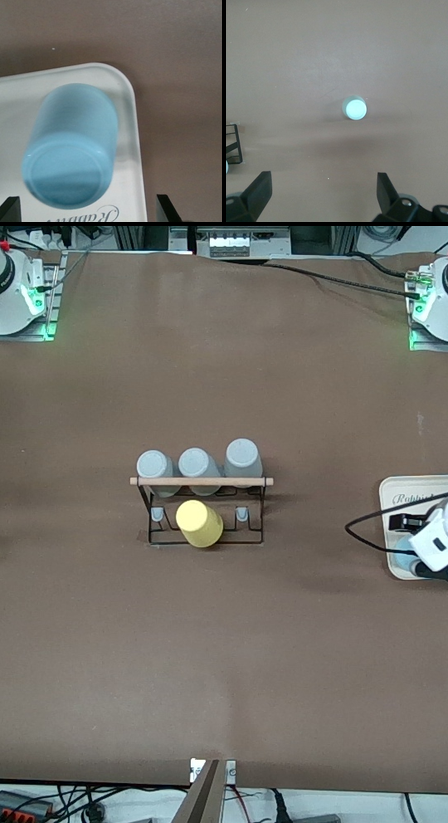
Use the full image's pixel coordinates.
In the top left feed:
**Question:** Is the light blue cup located at (71, 147) more than 200 millimetres from where the picture was taken?
**Answer:** no

**Question:** Estimate the true distance between the light blue cup located at (71, 147) and the spot at (129, 40). I need it in millimeters.
**Answer:** 110

**Question:** is the spot at (129, 136) more distant from the lens than the spot at (29, 27)
**Answer:** yes

**Question:** Depth reading at the spot at (21, 12), in millimeters?
**Answer:** 181

**Question:** I'm trying to tell which is farther from the camera, the spot at (122, 200) or the spot at (100, 114).
**Answer:** spot at (122, 200)

**Question:** Give me the depth of the spot at (82, 48). I need it in millimeters.
**Answer:** 193

